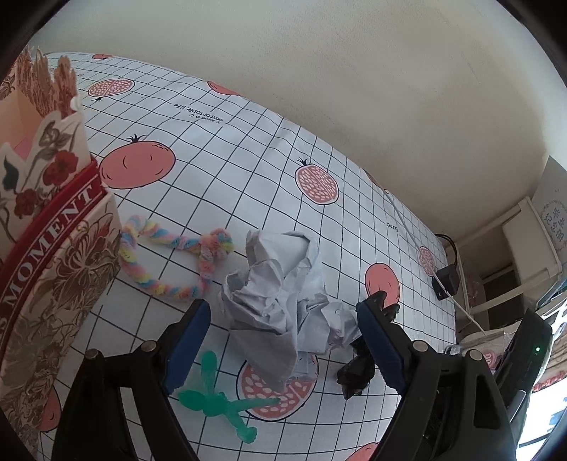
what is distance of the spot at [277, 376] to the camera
Maybe 0.115 meters.
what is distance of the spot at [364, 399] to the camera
Maybe 0.159 meters.
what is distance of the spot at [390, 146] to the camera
Maybe 0.348 meters.
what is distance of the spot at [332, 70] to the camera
Maybe 0.261 meters.
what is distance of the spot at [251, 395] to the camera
Maybe 0.123 meters.
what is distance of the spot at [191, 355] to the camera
Maybe 0.079 meters.
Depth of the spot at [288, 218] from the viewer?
Approximately 0.208 meters.
